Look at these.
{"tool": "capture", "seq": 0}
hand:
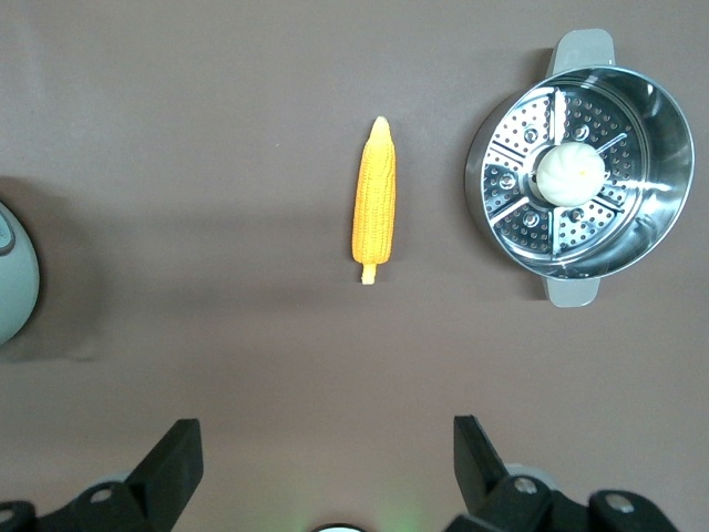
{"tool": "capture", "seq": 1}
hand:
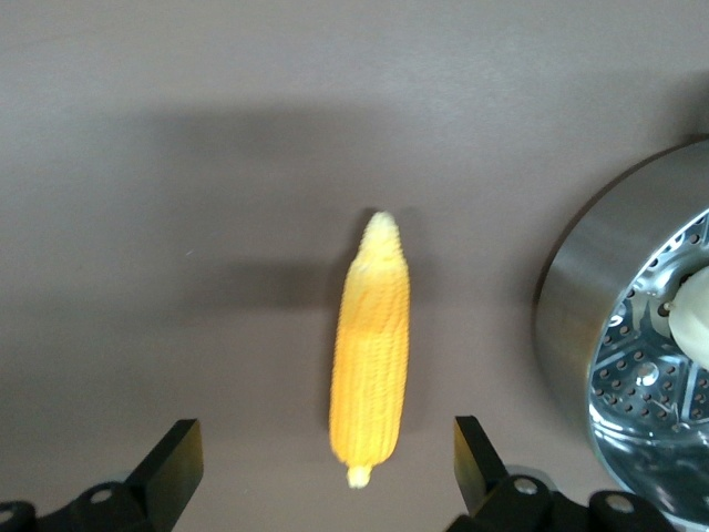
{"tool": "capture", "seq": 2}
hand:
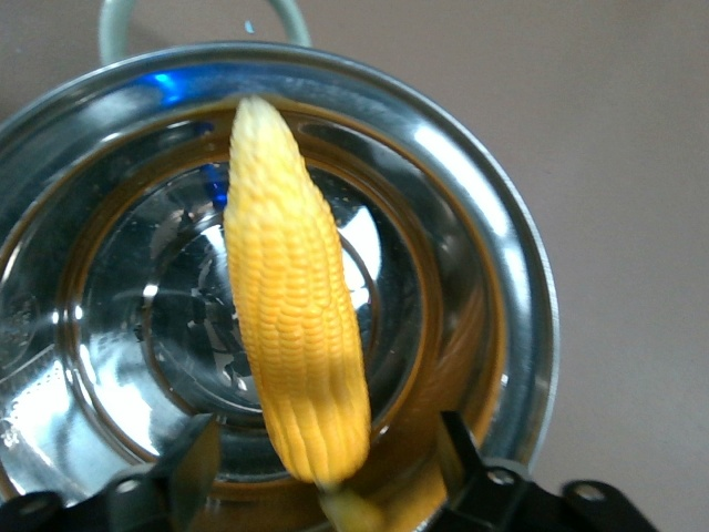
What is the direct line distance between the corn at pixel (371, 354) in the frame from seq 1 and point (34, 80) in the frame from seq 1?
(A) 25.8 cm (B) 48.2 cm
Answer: A
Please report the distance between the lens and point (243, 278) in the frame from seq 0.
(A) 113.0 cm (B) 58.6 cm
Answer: B
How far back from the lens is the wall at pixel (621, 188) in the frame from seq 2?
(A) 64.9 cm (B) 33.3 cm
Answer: B
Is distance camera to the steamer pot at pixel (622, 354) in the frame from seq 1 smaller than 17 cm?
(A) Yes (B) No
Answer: B
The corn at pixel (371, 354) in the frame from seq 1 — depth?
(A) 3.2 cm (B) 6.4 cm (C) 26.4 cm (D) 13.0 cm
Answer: C
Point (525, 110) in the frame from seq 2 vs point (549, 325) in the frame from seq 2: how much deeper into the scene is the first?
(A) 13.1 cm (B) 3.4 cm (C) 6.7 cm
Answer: A
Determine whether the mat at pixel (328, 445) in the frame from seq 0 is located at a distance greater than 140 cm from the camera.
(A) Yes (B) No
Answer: B
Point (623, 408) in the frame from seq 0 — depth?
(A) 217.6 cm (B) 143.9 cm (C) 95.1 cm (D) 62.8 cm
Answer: D
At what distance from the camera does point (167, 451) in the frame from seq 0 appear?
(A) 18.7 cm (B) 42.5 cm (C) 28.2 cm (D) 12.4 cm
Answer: D
